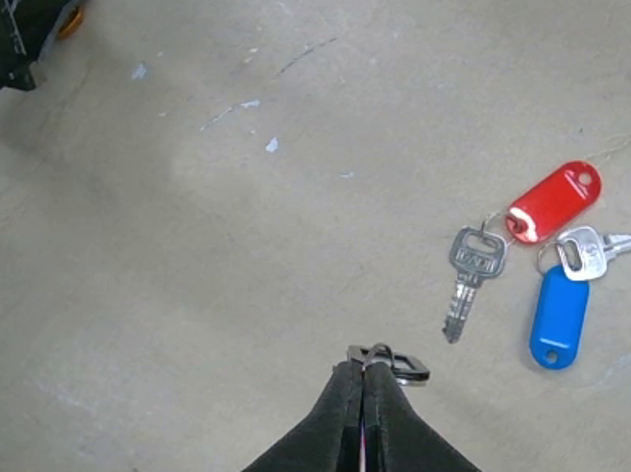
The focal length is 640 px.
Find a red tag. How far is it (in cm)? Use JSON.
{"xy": [560, 198], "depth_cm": 28.8}
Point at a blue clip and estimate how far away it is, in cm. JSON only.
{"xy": [563, 299], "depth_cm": 28.5}
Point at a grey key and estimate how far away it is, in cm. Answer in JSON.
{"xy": [477, 252], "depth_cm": 29.0}
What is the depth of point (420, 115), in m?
0.293
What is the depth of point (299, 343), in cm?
29.3
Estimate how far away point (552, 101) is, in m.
0.293
